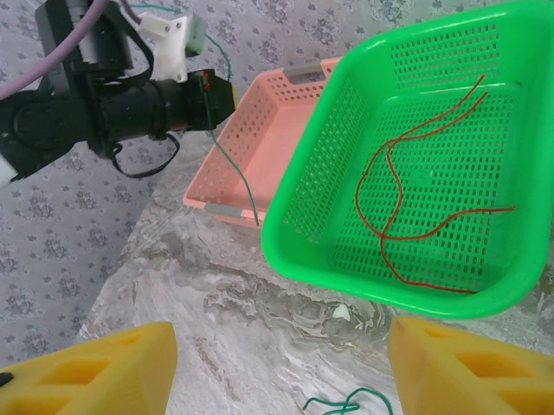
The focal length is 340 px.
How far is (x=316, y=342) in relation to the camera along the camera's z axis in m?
0.392

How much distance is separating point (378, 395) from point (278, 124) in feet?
1.605

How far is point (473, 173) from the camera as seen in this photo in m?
0.395

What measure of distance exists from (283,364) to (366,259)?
159 mm

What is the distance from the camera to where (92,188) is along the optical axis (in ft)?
2.433

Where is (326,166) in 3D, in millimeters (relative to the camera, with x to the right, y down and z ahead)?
(66, -56, 460)

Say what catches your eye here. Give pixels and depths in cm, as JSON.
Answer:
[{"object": "pink basket", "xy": [235, 173], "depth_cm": 61.9}]

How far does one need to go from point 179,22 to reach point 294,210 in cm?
24.9

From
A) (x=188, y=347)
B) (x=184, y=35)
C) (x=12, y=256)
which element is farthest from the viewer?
(x=12, y=256)

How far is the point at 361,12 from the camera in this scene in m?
0.522

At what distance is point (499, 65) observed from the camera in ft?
1.394

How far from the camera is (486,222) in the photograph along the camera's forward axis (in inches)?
14.10

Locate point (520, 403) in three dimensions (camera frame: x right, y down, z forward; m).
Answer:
(0.043, 0.035, 0.059)

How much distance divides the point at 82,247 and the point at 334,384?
0.611m

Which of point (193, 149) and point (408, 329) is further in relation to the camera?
point (193, 149)

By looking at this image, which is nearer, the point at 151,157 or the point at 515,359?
the point at 515,359

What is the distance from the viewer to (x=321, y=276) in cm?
32.2

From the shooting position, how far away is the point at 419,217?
400 millimetres
